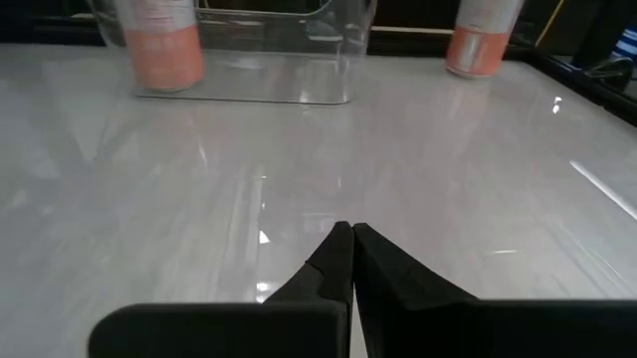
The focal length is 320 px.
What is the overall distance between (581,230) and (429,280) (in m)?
0.205

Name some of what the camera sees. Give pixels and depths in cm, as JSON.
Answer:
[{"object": "corner can", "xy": [482, 37], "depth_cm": 37.1}]

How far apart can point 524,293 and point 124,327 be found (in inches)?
7.44

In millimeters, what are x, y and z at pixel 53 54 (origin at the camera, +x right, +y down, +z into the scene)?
(-329, -152, 388)

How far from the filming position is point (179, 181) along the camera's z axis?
21.9cm

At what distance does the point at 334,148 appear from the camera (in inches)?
10.35

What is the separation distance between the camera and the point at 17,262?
0.534 feet

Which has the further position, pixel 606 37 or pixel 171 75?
pixel 606 37

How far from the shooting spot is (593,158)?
0.278 m

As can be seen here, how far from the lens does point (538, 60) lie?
0.459 m

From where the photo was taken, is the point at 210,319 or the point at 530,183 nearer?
the point at 210,319

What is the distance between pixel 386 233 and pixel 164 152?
0.174m

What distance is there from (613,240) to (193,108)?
33.7cm

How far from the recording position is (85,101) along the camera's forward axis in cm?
29.9

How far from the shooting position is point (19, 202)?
19.4cm

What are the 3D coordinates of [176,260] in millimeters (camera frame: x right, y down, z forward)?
(-78, 43, 170)

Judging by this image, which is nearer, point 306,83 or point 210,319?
point 210,319

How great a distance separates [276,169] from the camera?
23.6cm
